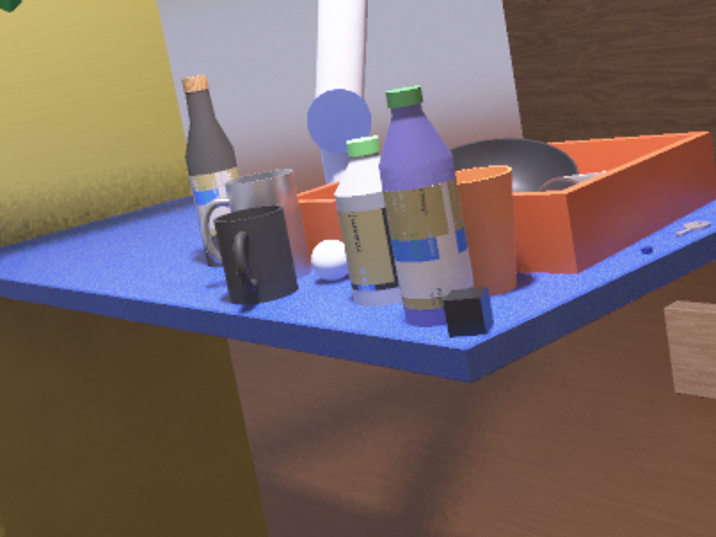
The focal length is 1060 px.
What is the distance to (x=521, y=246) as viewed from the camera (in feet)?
3.28

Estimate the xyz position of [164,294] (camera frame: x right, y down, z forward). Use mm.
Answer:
(-219, 29, 1208)

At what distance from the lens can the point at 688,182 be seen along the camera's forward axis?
1121mm

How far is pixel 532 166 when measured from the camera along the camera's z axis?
1.22m

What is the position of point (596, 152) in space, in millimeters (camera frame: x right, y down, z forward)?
(281, -137, 1247)

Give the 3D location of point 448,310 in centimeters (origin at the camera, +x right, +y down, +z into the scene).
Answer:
(7.2, 3.3, 84.3)

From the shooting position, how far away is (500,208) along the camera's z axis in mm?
927

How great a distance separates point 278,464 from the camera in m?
2.89

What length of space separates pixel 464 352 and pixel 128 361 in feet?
4.22

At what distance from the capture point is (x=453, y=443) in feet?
9.23

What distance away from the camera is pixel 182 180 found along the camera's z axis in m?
2.05

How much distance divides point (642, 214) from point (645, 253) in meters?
0.07

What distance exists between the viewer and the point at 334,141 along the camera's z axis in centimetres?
146.9

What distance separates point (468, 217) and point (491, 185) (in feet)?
0.11

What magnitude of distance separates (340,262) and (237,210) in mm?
133

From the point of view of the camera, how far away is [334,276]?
3.624 feet
